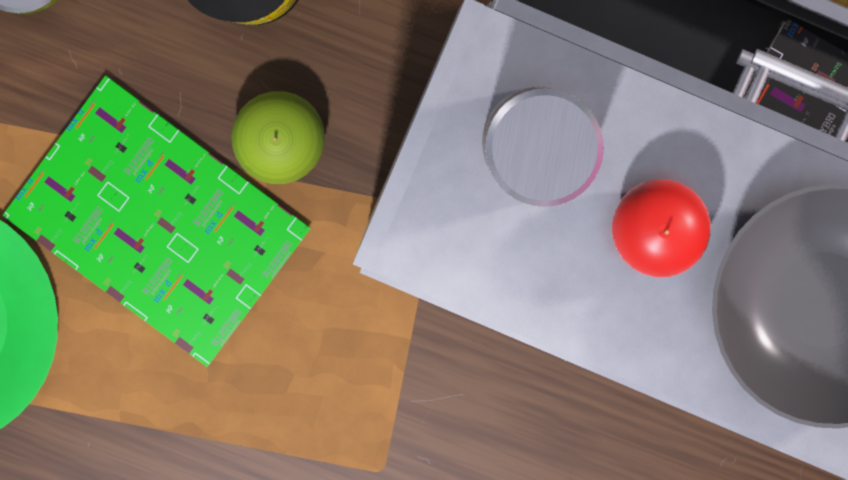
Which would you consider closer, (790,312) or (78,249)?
(790,312)

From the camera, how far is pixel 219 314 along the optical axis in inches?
82.84

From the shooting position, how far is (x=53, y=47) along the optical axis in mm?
2098

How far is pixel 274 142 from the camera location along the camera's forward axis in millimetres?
2033

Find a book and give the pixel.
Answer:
(156, 221)

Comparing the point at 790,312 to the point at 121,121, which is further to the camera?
the point at 121,121

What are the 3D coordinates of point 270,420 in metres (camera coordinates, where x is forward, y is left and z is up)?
(2.121, 0.129, -0.152)

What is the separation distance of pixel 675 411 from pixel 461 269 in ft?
1.584

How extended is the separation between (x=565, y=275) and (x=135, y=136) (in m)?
0.534

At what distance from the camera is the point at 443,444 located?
2.122 metres

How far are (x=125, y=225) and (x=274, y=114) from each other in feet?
0.551

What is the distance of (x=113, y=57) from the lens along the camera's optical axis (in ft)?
6.886

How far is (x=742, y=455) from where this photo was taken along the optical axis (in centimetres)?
212.2

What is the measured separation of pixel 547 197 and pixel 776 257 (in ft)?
0.640

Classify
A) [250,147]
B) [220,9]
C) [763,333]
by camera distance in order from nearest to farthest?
[763,333], [220,9], [250,147]

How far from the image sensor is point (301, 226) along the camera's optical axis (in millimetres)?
2099

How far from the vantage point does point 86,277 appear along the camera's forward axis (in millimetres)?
2103

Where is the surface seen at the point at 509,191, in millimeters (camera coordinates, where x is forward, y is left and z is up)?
(1580, -54, 30)
